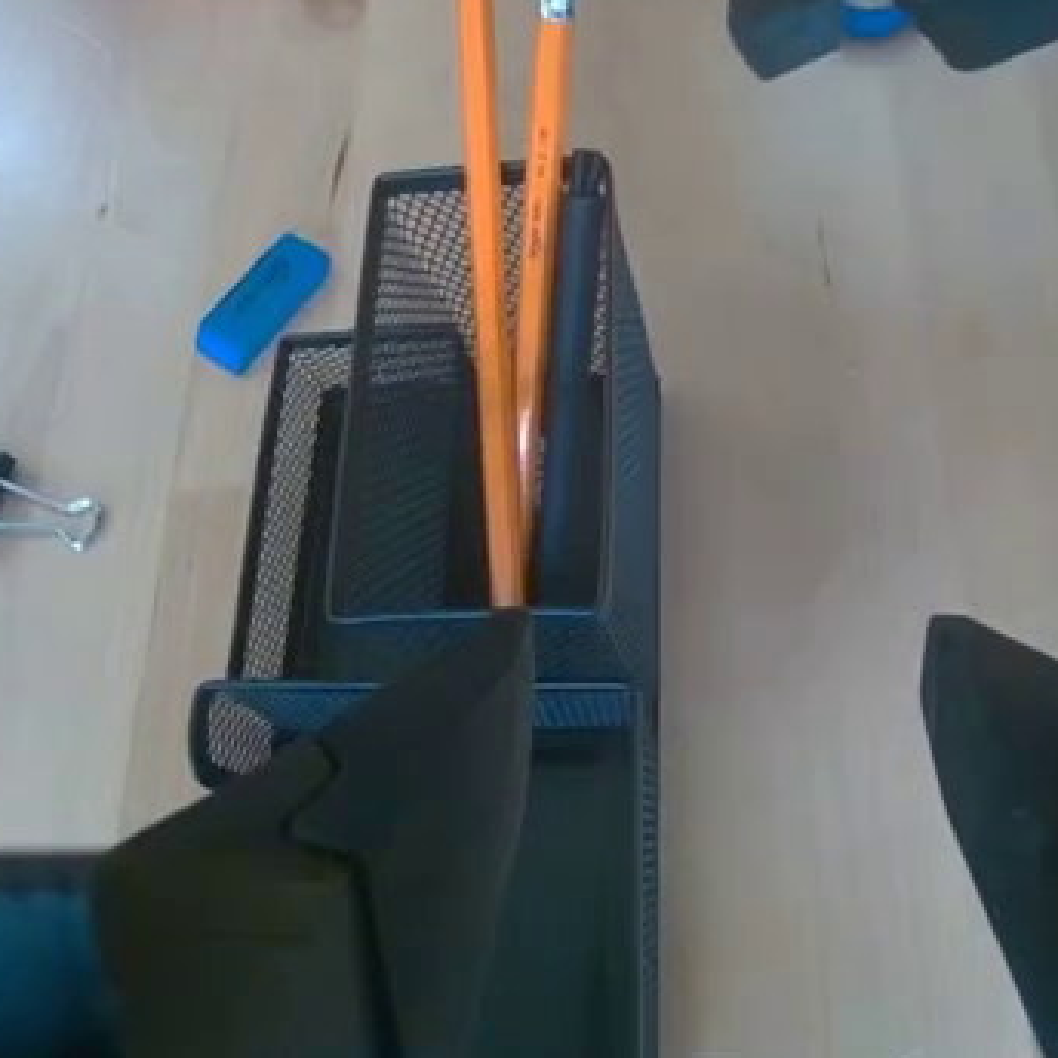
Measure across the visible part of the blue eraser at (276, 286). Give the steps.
Real size ≈ 5.0 cm
Edge pixels: (211, 358), (314, 247)
Size in pixels = √((314 − 211)² + (358 − 247)²) = 151 px
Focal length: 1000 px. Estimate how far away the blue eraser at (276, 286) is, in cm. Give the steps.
Distance = focal length × real size ÷ size in pixels = 1000 × 5.0 ÷ 151 = 33.1 cm
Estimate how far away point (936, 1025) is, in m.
0.23
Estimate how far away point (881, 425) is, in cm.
29.4
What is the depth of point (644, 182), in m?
0.34
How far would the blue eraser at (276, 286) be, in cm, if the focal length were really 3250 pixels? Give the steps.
Distance = focal length × real size ÷ size in pixels = 3250 × 5.0 ÷ 151 = 107.6 cm
